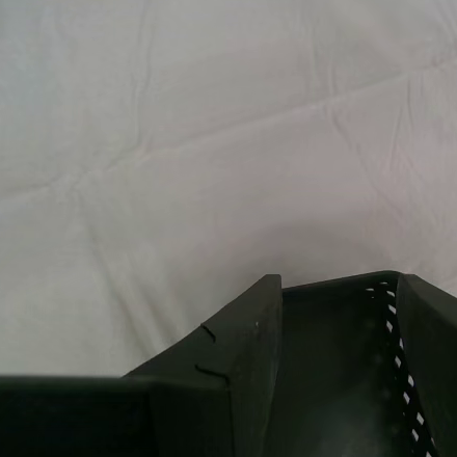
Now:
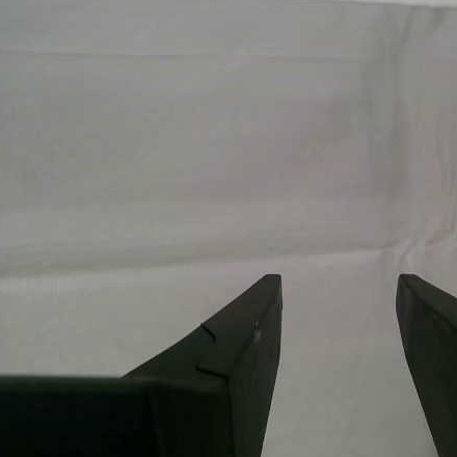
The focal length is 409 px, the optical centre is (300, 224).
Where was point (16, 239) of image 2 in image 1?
out of view
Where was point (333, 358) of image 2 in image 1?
[4, 317]
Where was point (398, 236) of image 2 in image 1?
[70, 162]
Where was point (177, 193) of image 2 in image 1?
out of view
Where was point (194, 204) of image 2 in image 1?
out of view
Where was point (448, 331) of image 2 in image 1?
on the gripper
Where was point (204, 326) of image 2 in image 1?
on the gripper
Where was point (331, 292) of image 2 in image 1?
out of view
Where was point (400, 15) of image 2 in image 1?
out of view
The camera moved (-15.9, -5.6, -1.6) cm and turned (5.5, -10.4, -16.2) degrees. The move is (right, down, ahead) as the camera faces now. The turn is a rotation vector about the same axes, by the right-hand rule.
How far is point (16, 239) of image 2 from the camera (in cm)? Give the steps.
In image 1: out of view, so can't triangulate
Depth ~ 25.8 cm
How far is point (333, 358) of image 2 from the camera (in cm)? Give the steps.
In image 1: (4, 317)
Lens distortion: small
Corrected for the turn = (4, 317) rotated by (-5.5, 10.4, 16.2) degrees = (83, 277)
Parallax in x = 83 - 333 = -250 px
Pixels from centre = 83 - 300 = -217 px
Depth = (focal length * move right - pixels from centre * move ahead) / parallax = (409 * (-15.9) - (-217) * (-1.6)) / (-250) = (-6503.1 - 347.2) / (-250) = -6850.3 / (-250) = 27.4 cm
